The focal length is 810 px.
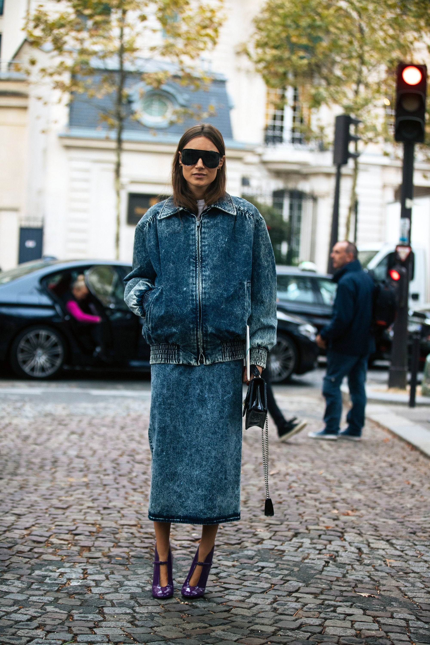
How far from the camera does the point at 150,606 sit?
130 inches

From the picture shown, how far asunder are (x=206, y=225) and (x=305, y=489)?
108 inches

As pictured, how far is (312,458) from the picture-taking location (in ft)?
21.9

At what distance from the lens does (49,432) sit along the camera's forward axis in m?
7.10

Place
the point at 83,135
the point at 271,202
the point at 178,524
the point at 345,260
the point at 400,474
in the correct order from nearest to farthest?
1. the point at 178,524
2. the point at 400,474
3. the point at 345,260
4. the point at 83,135
5. the point at 271,202

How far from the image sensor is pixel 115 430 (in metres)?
7.41

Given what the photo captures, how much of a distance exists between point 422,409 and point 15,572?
268 inches

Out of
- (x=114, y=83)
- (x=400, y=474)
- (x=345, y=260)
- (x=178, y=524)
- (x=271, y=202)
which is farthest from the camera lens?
(x=271, y=202)

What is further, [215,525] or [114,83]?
[114,83]

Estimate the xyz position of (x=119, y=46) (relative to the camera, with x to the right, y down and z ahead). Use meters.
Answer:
(-2.30, -6.66, 19.56)

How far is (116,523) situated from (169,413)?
4.76 feet

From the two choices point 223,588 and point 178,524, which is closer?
point 223,588

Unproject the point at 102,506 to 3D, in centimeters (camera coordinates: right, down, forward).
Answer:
(-67, 110, 484)

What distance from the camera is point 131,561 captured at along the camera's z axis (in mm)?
3896

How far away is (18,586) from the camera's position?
3453 millimetres

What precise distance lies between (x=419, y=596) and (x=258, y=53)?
23.1m

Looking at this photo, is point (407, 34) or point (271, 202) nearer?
point (407, 34)

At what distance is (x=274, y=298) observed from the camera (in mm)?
3463

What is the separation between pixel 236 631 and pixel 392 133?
2213 cm

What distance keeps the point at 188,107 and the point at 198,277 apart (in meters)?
21.2

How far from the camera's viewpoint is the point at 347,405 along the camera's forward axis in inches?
394

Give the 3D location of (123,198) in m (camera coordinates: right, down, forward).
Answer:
(-2.78, -3.76, 24.52)

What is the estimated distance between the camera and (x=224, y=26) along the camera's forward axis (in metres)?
30.5
